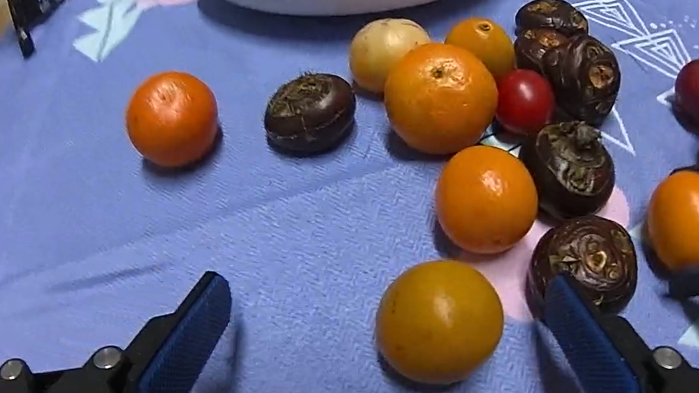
Is the small orange at x=485, y=193 narrow enough for gripper fingers that max out at 0.016 m?
=> No
To put the pale round fruit at x=379, y=43 where the small orange at x=485, y=193 is, should it go right or left in the photo?
=> Right
To bring the pale round fruit at x=379, y=43 to the red tomato at x=524, y=92, is the motion to the right or to the left in the image?
=> Right
To get to the small orange at x=485, y=193, does the pale round fruit at x=379, y=43 need to travel up or down in the frame?
=> Down
Measured from the camera, is the pale round fruit at x=379, y=43 farther or closer than the small orange at x=485, y=193?
=> Farther
With the red tomato at x=524, y=92 as the fixed target, is the small orange at x=485, y=193 moved down or up in the image?
=> Up
